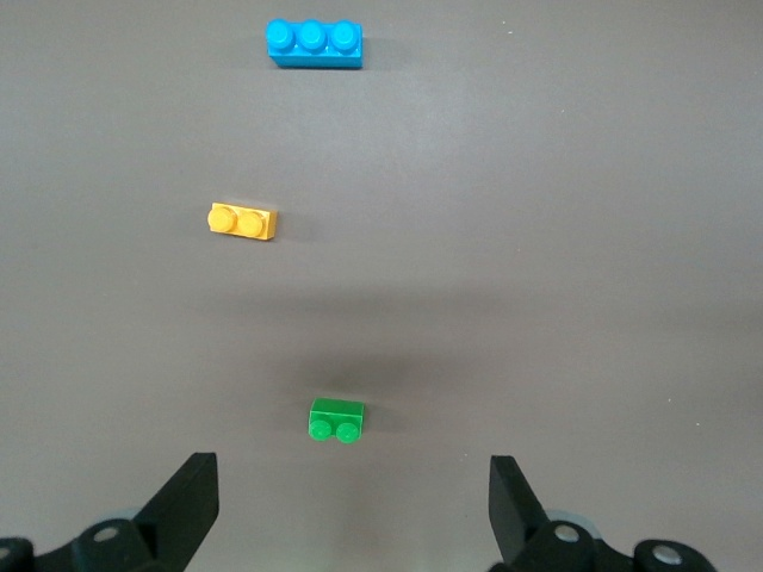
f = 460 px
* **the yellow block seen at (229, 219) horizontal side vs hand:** left
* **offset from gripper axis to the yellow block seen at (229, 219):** left by 6.2 in, up by 4.3 in
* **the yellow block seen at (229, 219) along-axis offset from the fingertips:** 13.4 in
